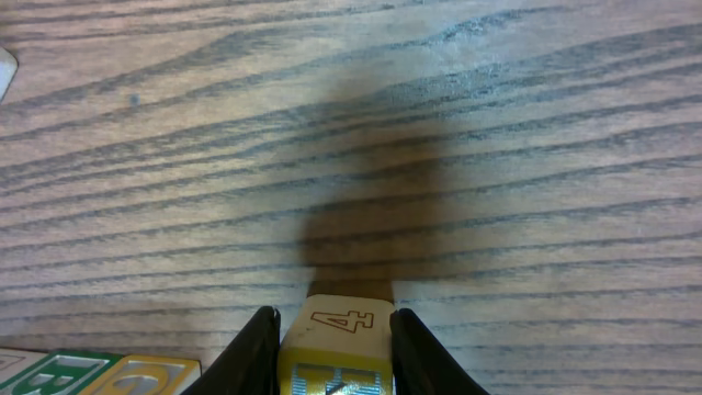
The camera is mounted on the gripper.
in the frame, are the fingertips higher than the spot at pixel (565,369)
Yes.
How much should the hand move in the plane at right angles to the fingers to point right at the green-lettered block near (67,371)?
Needs 9.8 cm to the left and 3.6 cm down to point at the green-lettered block near (67,371).
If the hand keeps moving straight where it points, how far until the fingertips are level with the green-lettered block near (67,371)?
Approx. 1.4 cm.
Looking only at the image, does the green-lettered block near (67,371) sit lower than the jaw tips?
Yes.
